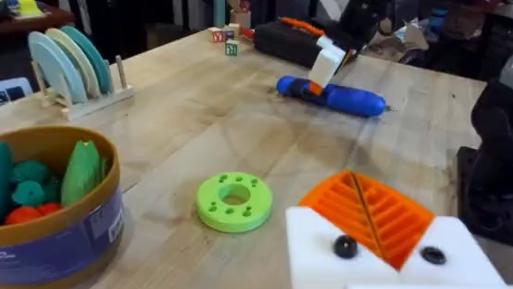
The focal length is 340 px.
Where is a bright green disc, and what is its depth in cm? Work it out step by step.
Position in the image: (233, 195)
Edge pixels: (196, 202), (271, 202)
Apparent size = 271 − 196 = 75 px
Actual size ≈ 8.4 cm
Distance = focal length × actual size / apparent size = 340 × 8.4 / 75 = 38.1 cm
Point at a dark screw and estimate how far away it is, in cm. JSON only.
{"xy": [344, 244], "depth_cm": 10.5}
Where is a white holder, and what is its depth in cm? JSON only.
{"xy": [73, 110], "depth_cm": 52.6}
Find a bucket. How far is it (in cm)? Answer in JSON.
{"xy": [43, 254], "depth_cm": 25.1}
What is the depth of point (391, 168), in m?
0.50
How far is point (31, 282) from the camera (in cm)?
26.5
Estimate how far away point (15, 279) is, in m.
0.26
